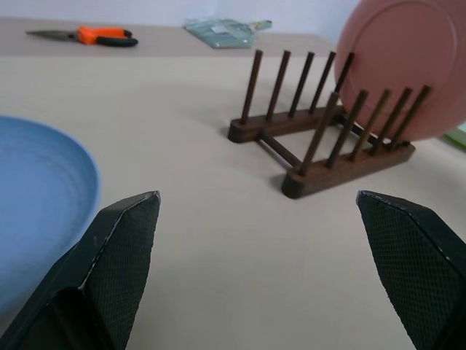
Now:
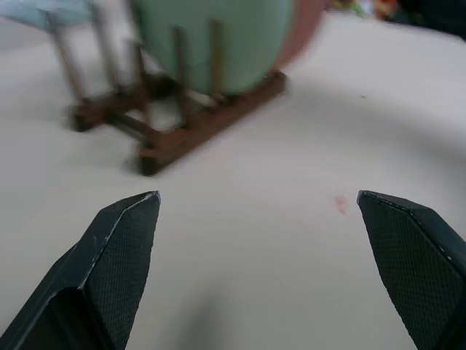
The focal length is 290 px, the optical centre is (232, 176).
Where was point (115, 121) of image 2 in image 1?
[262, 141]
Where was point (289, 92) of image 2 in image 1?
[415, 163]
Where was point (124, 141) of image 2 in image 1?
[268, 161]
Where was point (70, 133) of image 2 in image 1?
[226, 141]
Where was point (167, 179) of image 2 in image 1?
[303, 204]
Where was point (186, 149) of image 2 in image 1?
[324, 185]
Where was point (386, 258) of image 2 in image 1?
on the gripper
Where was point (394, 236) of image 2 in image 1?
on the gripper
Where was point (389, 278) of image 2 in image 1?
on the gripper
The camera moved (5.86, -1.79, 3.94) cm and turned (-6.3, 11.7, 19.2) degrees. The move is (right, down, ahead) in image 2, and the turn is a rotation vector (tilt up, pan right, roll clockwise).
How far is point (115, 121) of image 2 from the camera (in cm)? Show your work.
In image 1: (262, 141)
Lens distortion: small
Corrected for the turn = (262, 141) rotated by (6.3, -11.7, -19.2) degrees = (185, 110)
Parallax in x = 185 - 115 = 70 px
Pixels from centre = 185 - 232 = -47 px
Depth = (focal length * move right - pixels from centre * move ahead) / parallax = (290 * 5.86 - (-47) * 3.94) / 70 = (1699.4 - (-185.18)) / 70 = 1884.58 / 70 = 26.9 cm
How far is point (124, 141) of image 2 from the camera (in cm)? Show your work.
In image 1: (268, 161)
Lens distortion: small
Corrected for the turn = (268, 161) rotated by (6.3, -11.7, -19.2) degrees = (197, 128)
Parallax in x = 197 - 124 = 73 px
Pixels from centre = 197 - 232 = -35 px
Depth = (focal length * move right - pixels from centre * move ahead) / parallax = (290 * 5.86 - (-35) * 3.94) / 73 = (1699.4 - (-137.9)) / 73 = 1837.3 / 73 = 25.2 cm
